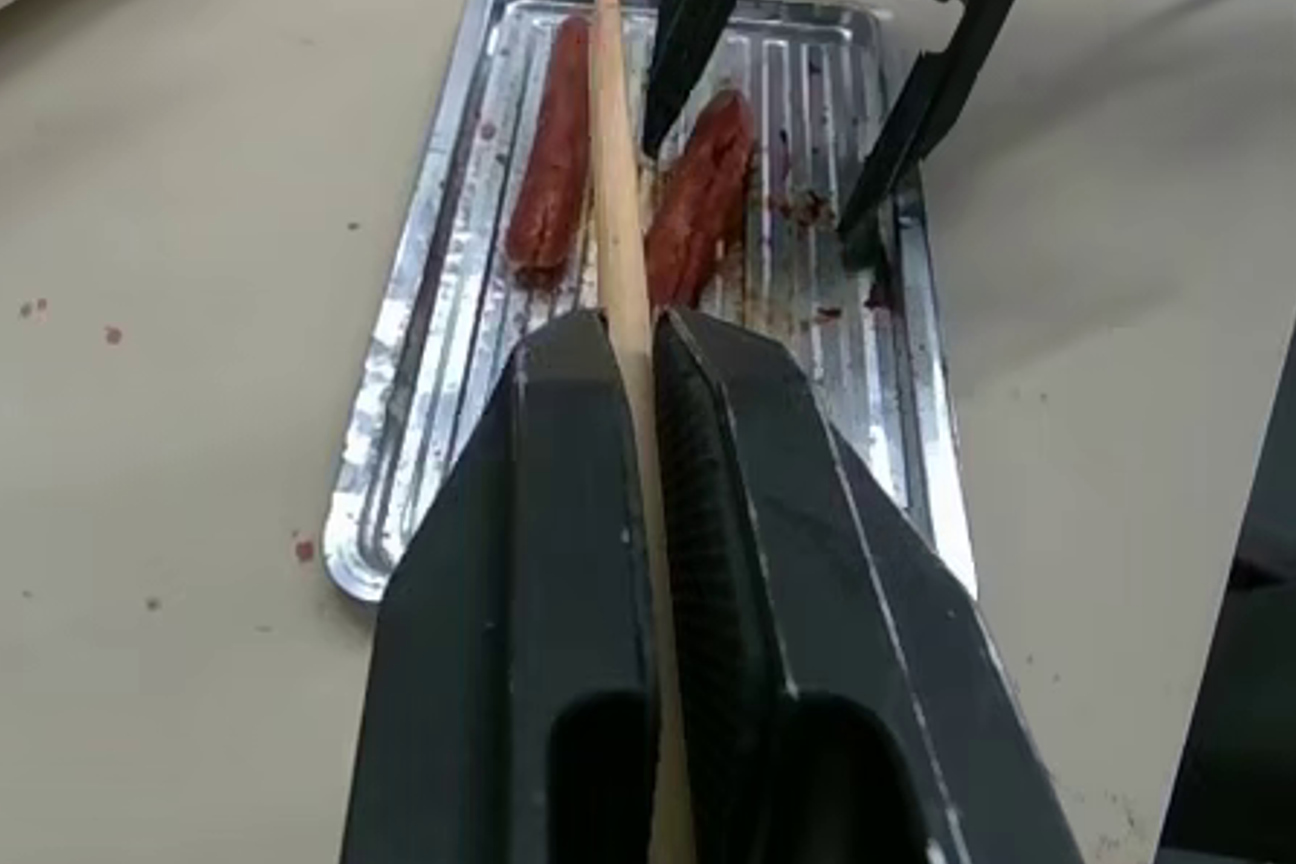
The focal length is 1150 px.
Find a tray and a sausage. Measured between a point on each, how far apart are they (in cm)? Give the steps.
Tray: at (804, 59), depth ≈ 34.8 cm
Sausage: at (703, 204), depth ≈ 29.8 cm
Difference across the image ≈ 6.1 cm
Depth difference = 34.8 - 29.8 = 5.0 cm
Distance = √(difference across the image² + depth difference²) = √(6.1² + 5.0²) = 7.9 cm
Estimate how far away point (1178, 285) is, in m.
0.281
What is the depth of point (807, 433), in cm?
7.5
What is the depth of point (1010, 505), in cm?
24.3
